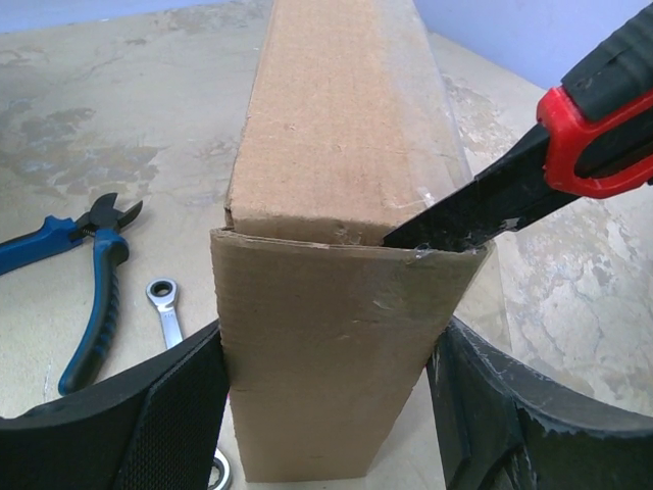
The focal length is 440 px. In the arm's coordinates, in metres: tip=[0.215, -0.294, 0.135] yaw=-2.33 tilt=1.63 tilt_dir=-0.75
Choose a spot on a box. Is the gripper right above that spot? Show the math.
Box: at (340, 153)
Where the gripper would land: (337, 320)
Offset right in the picture ≈ -0.006 m
Offset up in the picture ≈ 0.007 m
Picture right, in the arm's axes = (cos(yaw), sin(yaw)) = (cos(-2.33), sin(-2.33)) = (-0.688, -0.725)
Picture up, in the arm's axes = (-sin(yaw), cos(yaw)) = (0.725, -0.688)
Move = offset right × picture right + offset up × picture up = -0.006 × (-0.688, -0.725) + 0.007 × (0.725, -0.688) = (0.009, 0.000) m
New position = tip + move = (0.215, -0.294) + (0.009, 0.000) = (0.224, -0.294) m
Length of the move = √(0.009² + 0.000²) = 0.009 m
Lined up (within 0.02 m)? 0.009 < 0.02, so yes
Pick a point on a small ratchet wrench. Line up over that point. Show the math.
Small ratchet wrench: at (164, 307)
Where the gripper would land: (337, 320)
Offset right in the picture ≈ -0.098 m
Offset up in the picture ≈ 0.082 m
Picture right, in the arm's axes = (cos(yaw), sin(yaw)) = (cos(-2.33), sin(-2.33)) = (-0.688, -0.725)
Picture up, in the arm's axes = (-sin(yaw), cos(yaw)) = (0.725, -0.688)
Move = offset right × picture right + offset up × picture up = -0.098 × (-0.688, -0.725) + 0.082 × (0.725, -0.688) = (0.127, 0.015) m
New position = tip + move = (0.215, -0.294) + (0.127, 0.015) = (0.342, -0.279) m
Length of the move = √(0.127² + 0.015²) = 0.128 m
Lined up before the move (within 0.02 m)? 0.128 ≥ 0.02, so no
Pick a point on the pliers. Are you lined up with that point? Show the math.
Pliers: at (105, 291)
Where the gripper would land: (337, 320)
Offset right in the picture ≈ -0.129 m
Offset up in the picture ≈ 0.078 m
Picture right, in the arm's axes = (cos(yaw), sin(yaw)) = (cos(-2.33), sin(-2.33)) = (-0.688, -0.725)
Picture up, in the arm's axes = (-sin(yaw), cos(yaw)) = (0.725, -0.688)
Move = offset right × picture right + offset up × picture up = -0.129 × (-0.688, -0.725) + 0.078 × (0.725, -0.688) = (0.145, 0.040) m
New position = tip + move = (0.215, -0.294) + (0.145, 0.040) = (0.360, -0.254) m
Length of the move = √(0.145² + 0.040²) = 0.150 m
Lined up (within 0.02 m)? 0.150 ≥ 0.02, so no
